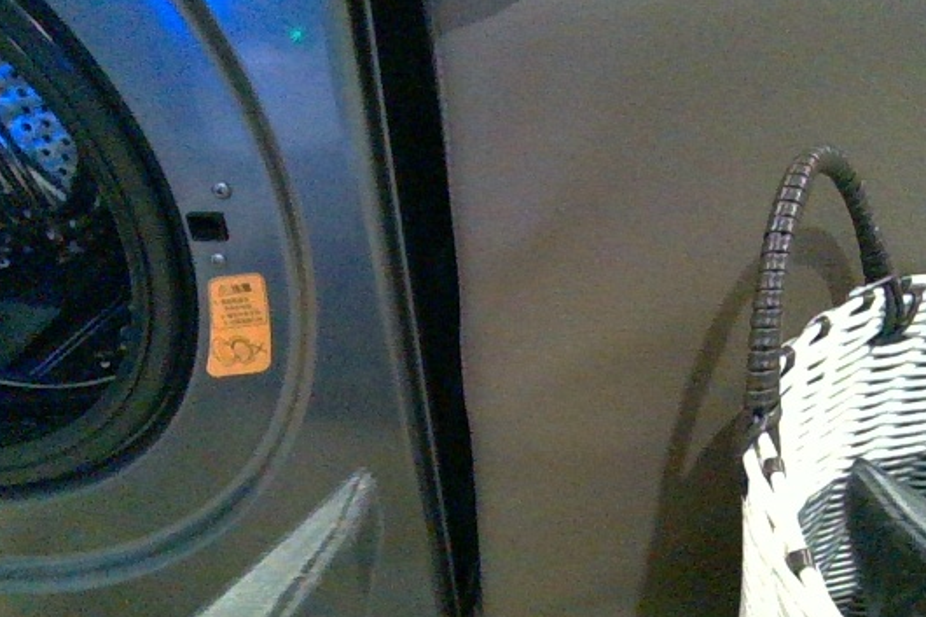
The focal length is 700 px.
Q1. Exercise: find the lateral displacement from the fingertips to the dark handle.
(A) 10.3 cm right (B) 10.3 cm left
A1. (A) 10.3 cm right

